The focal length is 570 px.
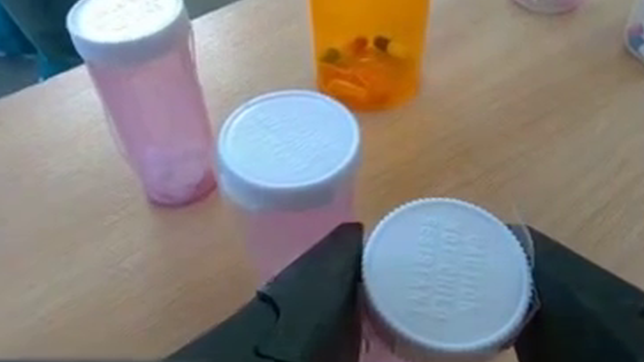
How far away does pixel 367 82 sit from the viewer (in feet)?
0.643

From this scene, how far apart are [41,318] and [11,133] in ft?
0.251

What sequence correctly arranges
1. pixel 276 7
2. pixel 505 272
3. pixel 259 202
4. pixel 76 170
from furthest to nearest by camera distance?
1. pixel 276 7
2. pixel 76 170
3. pixel 259 202
4. pixel 505 272

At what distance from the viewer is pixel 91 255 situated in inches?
6.74

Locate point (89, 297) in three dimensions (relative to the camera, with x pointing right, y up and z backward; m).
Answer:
(-0.061, -0.031, -0.162)

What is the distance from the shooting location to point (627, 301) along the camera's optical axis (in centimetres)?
7.1

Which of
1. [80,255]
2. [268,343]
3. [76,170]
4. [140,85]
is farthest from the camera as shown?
[76,170]

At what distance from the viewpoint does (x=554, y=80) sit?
208 mm

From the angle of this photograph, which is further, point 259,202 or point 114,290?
point 114,290

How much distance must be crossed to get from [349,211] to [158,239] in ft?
0.247

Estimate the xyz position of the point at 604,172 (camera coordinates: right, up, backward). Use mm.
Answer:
(92, 3, -177)

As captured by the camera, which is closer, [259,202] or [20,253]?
[259,202]

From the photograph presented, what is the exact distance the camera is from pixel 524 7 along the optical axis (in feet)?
0.787

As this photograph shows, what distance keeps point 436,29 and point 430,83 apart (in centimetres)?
3.6

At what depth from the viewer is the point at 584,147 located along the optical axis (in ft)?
0.604

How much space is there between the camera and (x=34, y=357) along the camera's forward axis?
0.152m

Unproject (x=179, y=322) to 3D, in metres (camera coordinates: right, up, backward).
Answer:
(-0.036, -0.036, -0.155)

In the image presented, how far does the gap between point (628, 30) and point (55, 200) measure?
217 mm

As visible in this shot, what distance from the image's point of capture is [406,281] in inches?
3.49

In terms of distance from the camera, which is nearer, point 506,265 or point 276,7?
point 506,265

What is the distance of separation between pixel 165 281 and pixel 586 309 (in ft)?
0.397

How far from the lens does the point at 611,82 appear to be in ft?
0.672

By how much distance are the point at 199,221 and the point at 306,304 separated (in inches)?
4.26
